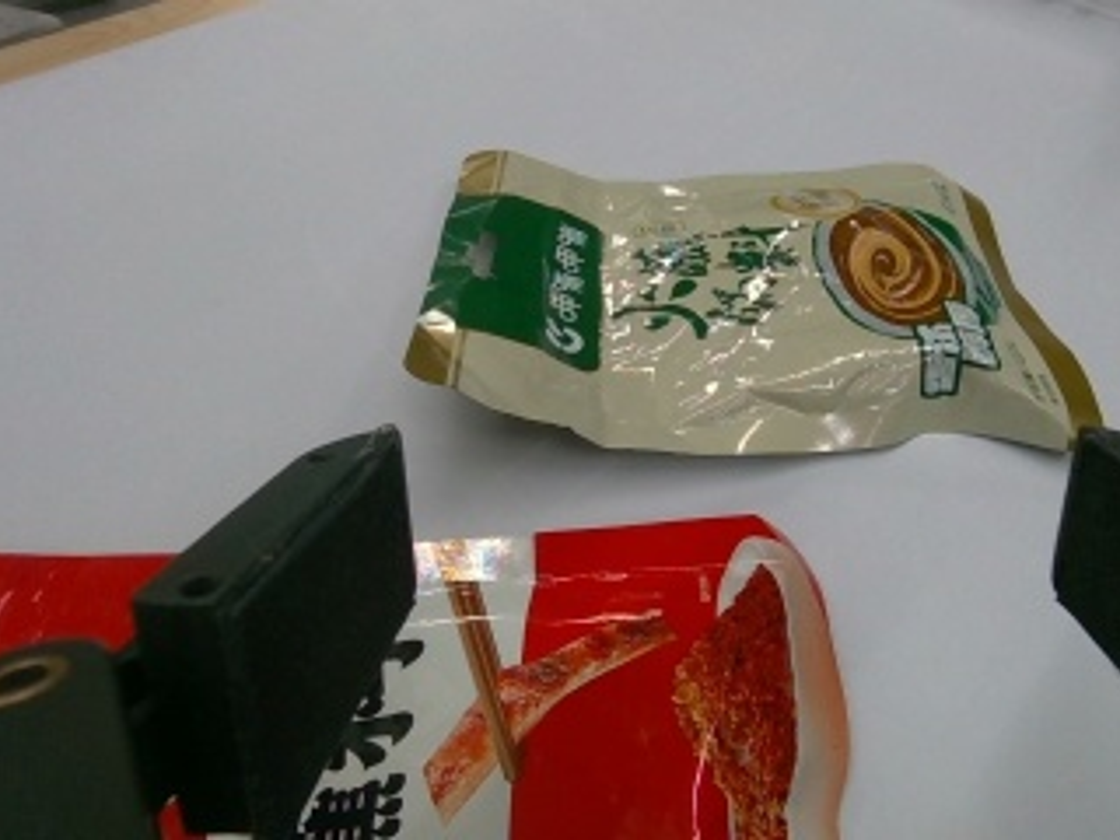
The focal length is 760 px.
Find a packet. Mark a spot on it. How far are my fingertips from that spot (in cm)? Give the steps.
Where the fingertips would meet: at (716, 470), depth ≈ 11.4 cm
Packet: at (729, 313), depth ≈ 21.9 cm
Ahead = object depth - fingertip depth = 21.9 - 11.4 = 10.5 cm
Right of the fingertips ≈ 1.3 cm
Down from the fingertips ≈ -3.8 cm
Total distance = √(ahead² + right² + down²) = √(10.5² + 1.3² + (-3.8)²) = 11.2 cm
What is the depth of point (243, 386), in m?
0.212
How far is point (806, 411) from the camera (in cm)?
19.9
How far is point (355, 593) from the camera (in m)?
0.083
